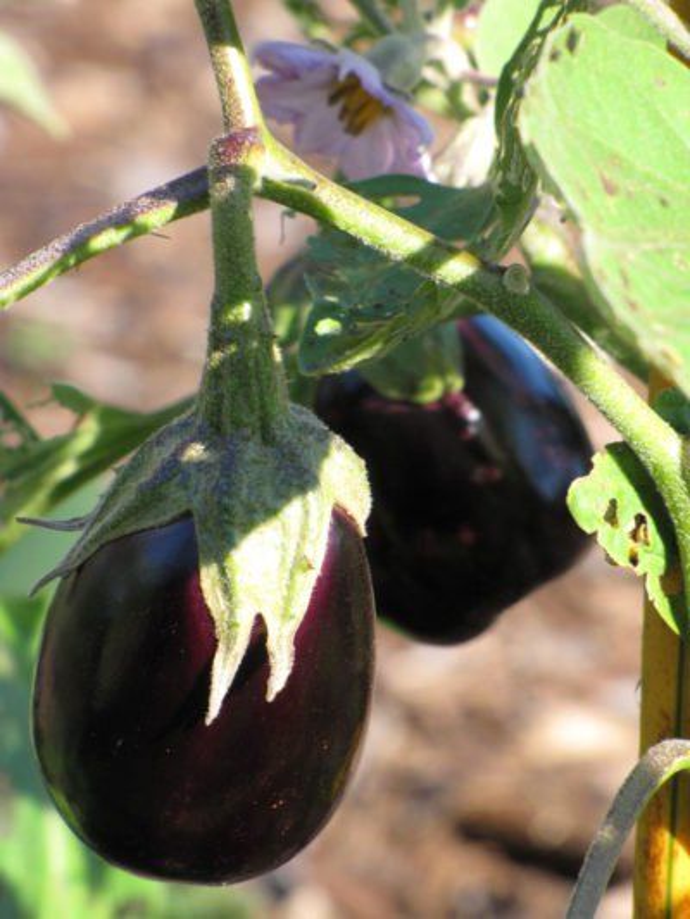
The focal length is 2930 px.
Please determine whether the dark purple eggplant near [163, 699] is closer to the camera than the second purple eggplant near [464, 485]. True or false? true
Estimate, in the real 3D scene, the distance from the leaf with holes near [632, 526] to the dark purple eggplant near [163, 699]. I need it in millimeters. around 118 millimeters
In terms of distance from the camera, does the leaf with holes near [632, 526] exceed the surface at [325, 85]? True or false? false
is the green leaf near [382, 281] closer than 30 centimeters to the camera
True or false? false
